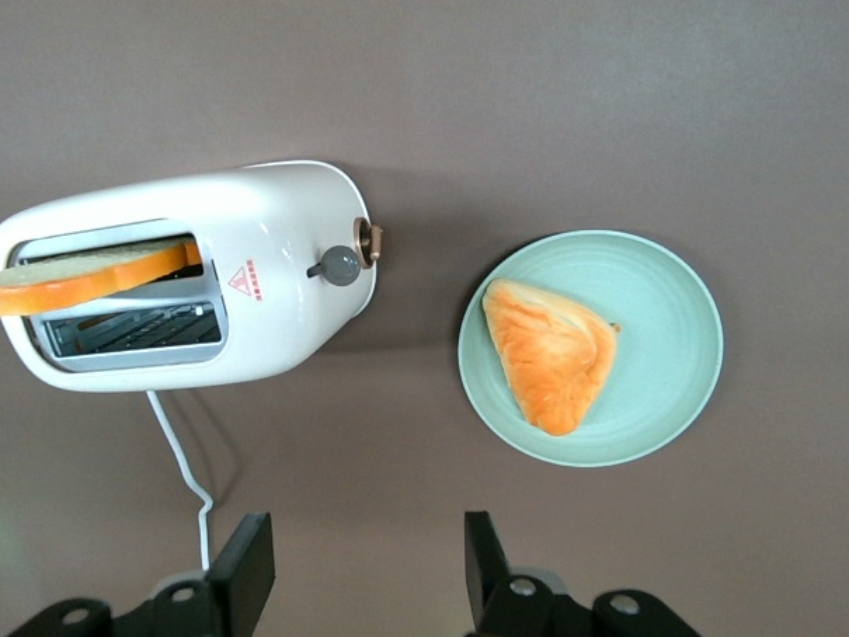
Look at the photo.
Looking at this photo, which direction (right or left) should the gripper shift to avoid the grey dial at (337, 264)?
Right

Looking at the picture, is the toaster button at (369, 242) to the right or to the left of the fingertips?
Left

